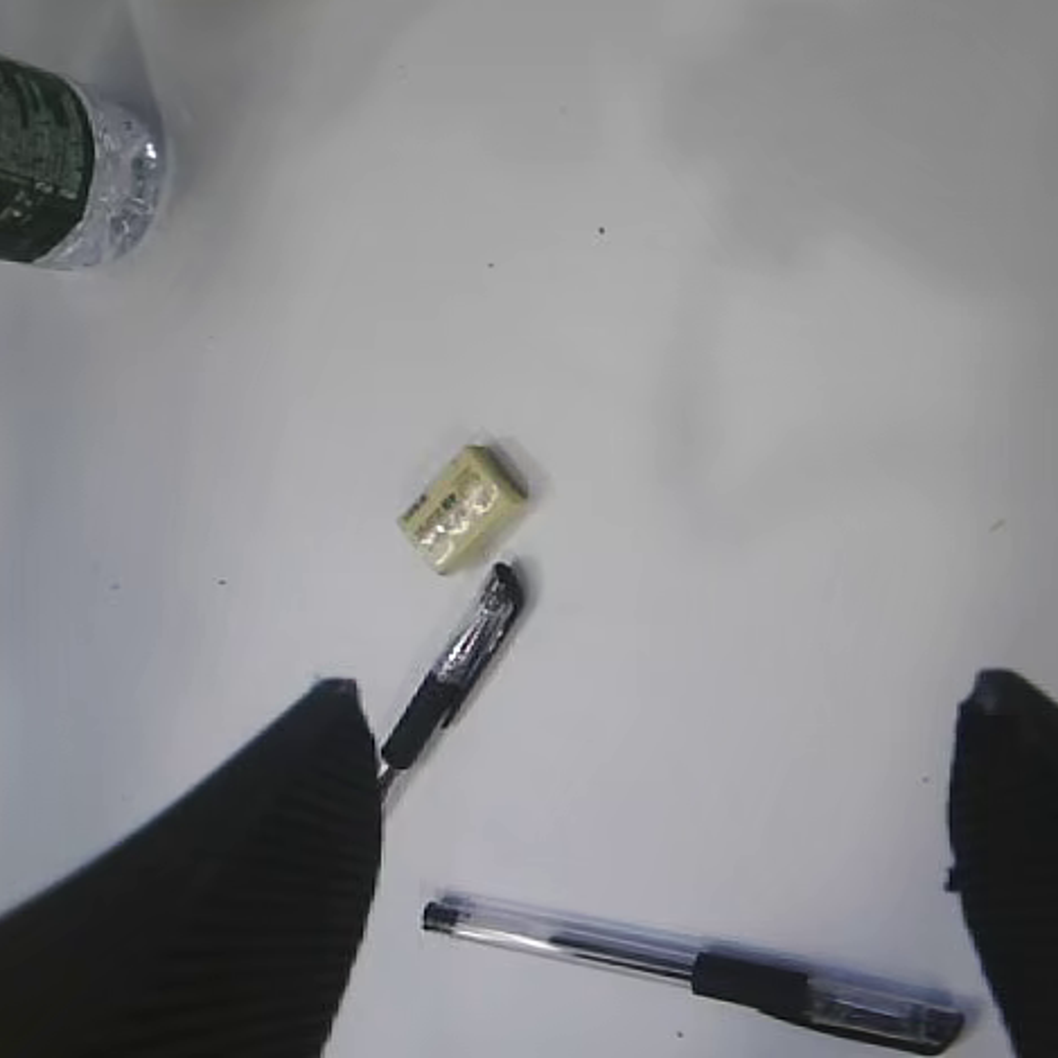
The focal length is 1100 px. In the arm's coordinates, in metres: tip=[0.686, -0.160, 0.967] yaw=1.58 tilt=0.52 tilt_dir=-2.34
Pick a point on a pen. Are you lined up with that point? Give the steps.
Pen: pixel (885, 1014)
Going straight down, the gripper lands at: (902, 530)
Error right in the image ≈ -0.002 m
Error up in the image ≈ -0.119 m
Image right, in the arm's axes = (cos(yaw), sin(yaw)) = (cos(1.58), sin(1.58)) = (-0.009, 1.000)
Image up, in the arm's axes = (-sin(yaw), cos(yaw)) = (-1.000, -0.009)
Move = error right × image right + error up × image up = -0.002 × (-0.009, 1.000) + (-0.119) × (-1.000, -0.009) = (0.119, -0.001) m
New position = tip + move = (0.686, -0.160) + (0.119, -0.001) = (0.805, -0.161) m
Distance to move = √(0.119² + (-0.001)²) = 0.119 m
Lined up (within 0.02 m)? 0.119 ≥ 0.02, so no
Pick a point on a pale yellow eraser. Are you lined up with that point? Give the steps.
Pale yellow eraser: pixel (470, 504)
Going straight down, the gripper lands at: (902, 530)
Error right in the image ≈ -0.118 m
Error up in the image ≈ 0.005 m
Image right, in the arm's axes = (cos(yaw), sin(yaw)) = (cos(1.58), sin(1.58)) = (-0.009, 1.000)
Image up, in the arm's axes = (-sin(yaw), cos(yaw)) = (-1.000, -0.009)
Move = error right × image right + error up × image up = -0.118 × (-0.009, 1.000) + 0.005 × (-1.000, -0.009) = (-0.004, -0.118) m
New position = tip + move = (0.686, -0.160) + (-0.004, -0.118) = (0.682, -0.278) m
Distance to move = √((-0.004)² + (-0.118)²) = 0.118 m
Lined up (within 0.02 m)? 0.118 ≥ 0.02, so no
